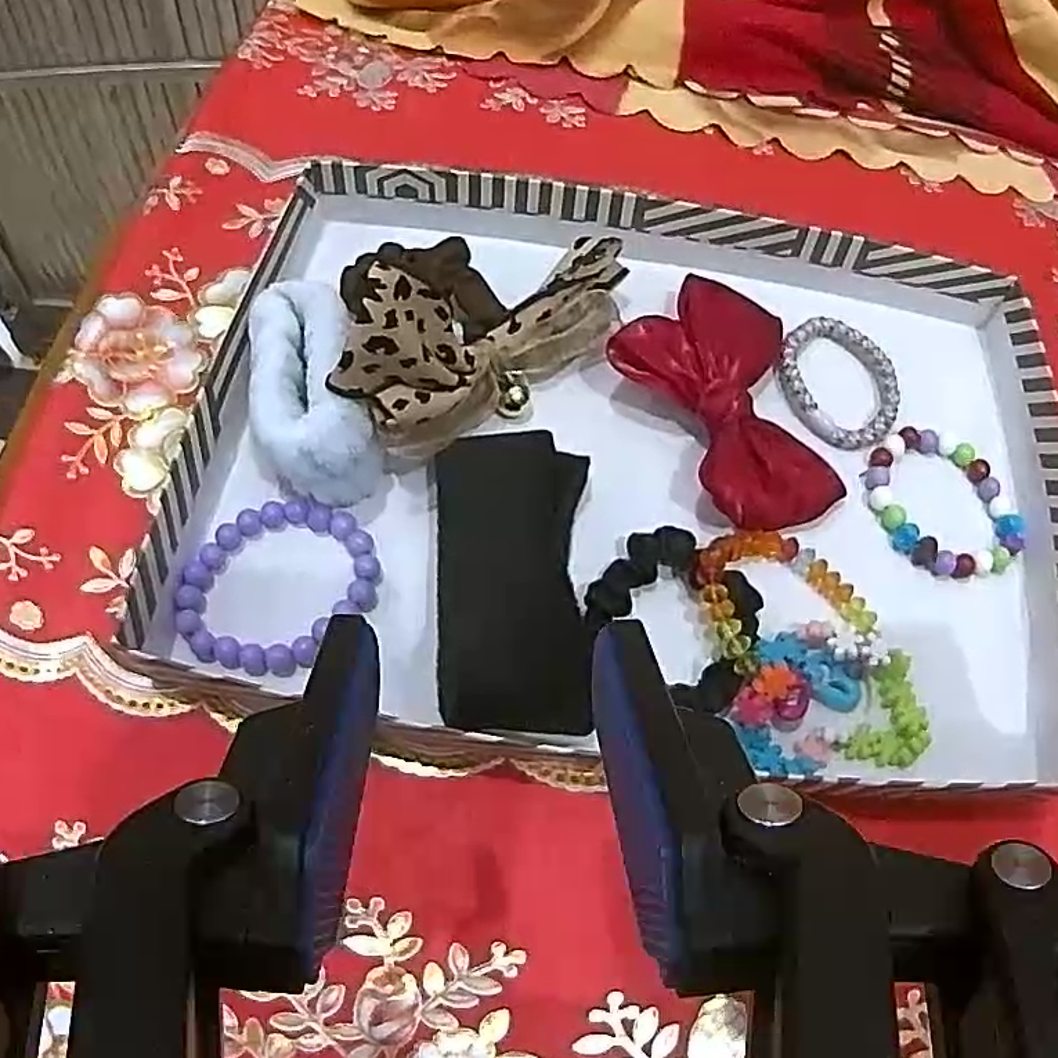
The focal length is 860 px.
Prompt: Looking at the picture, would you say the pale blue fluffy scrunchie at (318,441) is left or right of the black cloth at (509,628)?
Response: left

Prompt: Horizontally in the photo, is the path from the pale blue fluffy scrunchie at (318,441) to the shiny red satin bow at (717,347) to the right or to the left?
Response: right

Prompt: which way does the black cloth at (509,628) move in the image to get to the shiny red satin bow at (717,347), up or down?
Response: up

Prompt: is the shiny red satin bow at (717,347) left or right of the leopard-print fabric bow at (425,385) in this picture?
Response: right

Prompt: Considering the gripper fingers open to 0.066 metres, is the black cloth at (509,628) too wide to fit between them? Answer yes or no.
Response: no

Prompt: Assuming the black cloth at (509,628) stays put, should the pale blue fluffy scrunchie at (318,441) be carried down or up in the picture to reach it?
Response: down

